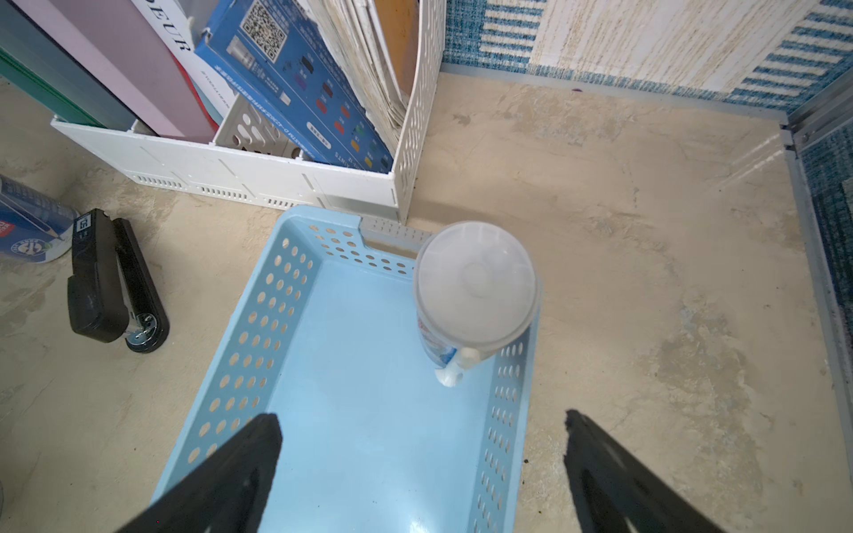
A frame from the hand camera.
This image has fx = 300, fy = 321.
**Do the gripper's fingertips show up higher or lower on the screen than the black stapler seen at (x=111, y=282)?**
lower

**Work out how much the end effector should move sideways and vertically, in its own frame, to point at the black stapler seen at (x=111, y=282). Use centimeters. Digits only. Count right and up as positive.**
(-28.9, -4.9)

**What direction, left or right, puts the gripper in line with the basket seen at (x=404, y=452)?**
left

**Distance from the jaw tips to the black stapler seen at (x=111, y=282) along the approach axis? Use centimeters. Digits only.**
17.6

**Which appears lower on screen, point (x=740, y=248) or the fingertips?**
the fingertips

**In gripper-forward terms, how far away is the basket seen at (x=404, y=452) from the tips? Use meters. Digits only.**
0.103

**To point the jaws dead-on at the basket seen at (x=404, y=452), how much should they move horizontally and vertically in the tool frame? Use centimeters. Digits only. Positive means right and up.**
(-1.6, -16.6)

